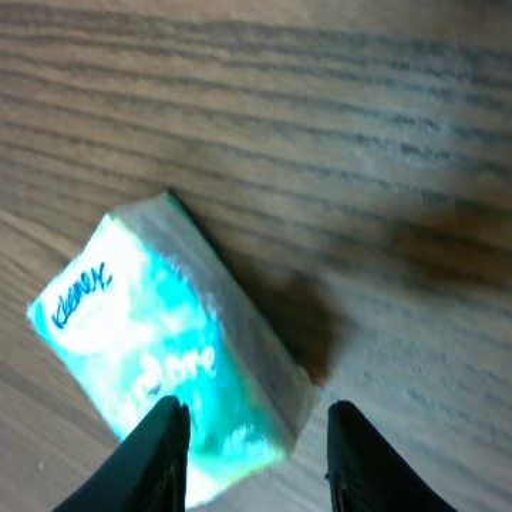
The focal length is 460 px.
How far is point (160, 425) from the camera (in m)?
0.079
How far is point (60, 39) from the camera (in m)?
0.131
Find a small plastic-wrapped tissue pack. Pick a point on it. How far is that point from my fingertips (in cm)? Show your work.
Where the fingertips would meet: at (268, 423), depth ≈ 9.5 cm
Small plastic-wrapped tissue pack: at (145, 317), depth ≈ 11.0 cm
Forward = object depth - fingertip depth = 11.0 - 9.5 = 1.5 cm
Right of the fingertips ≈ -2.9 cm
Down from the fingertips ≈ -2.0 cm
Total distance = √(forward² + right² + down²) = √(1.5² + (-2.9)² + (-2.0)²) = 3.8 cm
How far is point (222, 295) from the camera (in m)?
0.119
